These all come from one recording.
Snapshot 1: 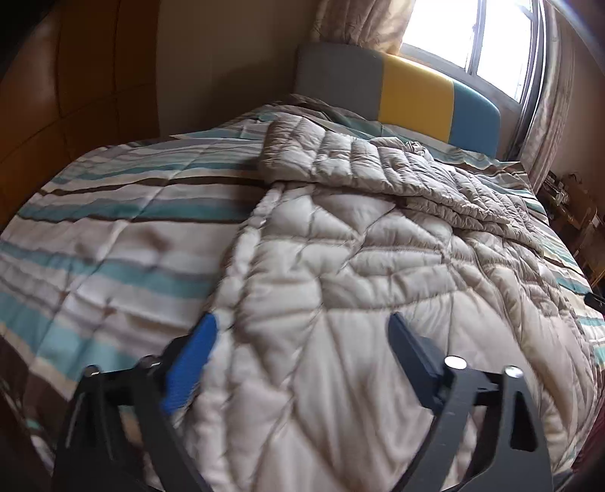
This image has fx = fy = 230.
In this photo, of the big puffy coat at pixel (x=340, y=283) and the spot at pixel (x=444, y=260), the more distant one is the spot at pixel (x=444, y=260).
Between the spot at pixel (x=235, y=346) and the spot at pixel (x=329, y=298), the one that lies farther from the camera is the spot at pixel (x=329, y=298).
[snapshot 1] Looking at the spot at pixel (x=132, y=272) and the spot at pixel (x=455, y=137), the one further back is the spot at pixel (x=455, y=137).
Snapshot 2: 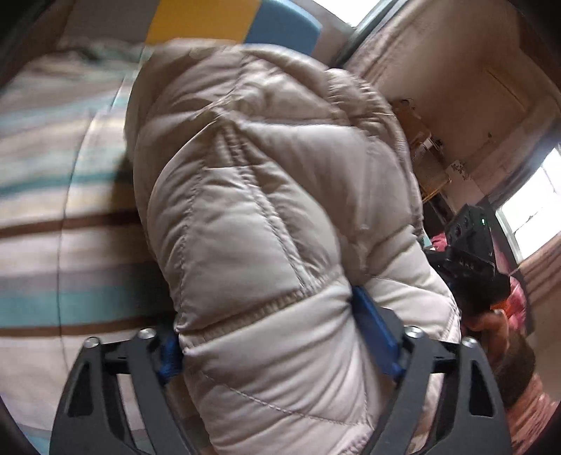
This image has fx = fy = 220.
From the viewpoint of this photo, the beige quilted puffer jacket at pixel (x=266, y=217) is 0.086m away.
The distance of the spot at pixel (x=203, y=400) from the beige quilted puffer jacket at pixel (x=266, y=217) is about 0.084m.
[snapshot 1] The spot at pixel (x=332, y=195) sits 0.236m from the camera.
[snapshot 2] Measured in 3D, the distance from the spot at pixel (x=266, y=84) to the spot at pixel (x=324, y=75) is 0.047m.
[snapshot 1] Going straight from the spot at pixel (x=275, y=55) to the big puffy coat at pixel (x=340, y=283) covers 1.336m.
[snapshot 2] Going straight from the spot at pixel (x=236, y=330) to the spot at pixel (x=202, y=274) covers 0.025m.
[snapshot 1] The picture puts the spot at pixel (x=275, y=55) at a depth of 0.915m.
